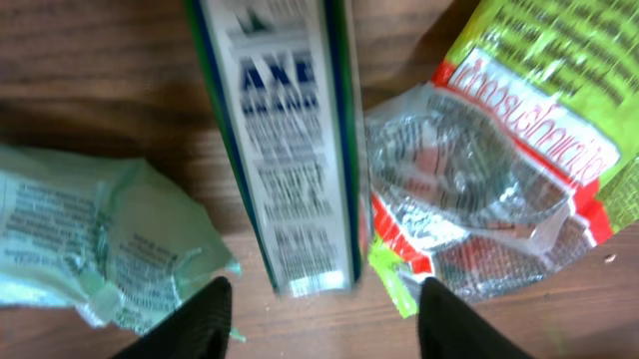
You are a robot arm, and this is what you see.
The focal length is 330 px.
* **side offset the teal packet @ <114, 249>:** 6.0 cm to the left
